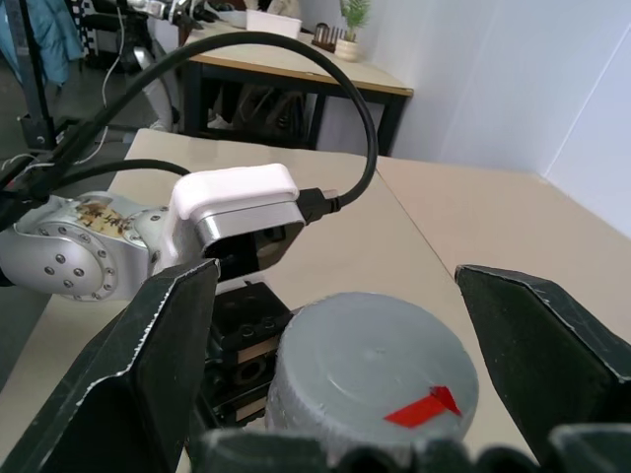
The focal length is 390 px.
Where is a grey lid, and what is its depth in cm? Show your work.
Position in the image: (362, 355)
Edge pixels: (277, 373), (472, 364)
Apparent size = sqrt((472 - 277)**2 + (373 - 364)**2) = 195 px
Real size ~ 4.6 cm
Depth = focal length * real size / apparent size = 390 * 4.6 / 195 = 9.2 cm
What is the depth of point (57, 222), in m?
0.201
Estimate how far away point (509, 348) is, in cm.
8.0
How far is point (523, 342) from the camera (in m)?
0.075
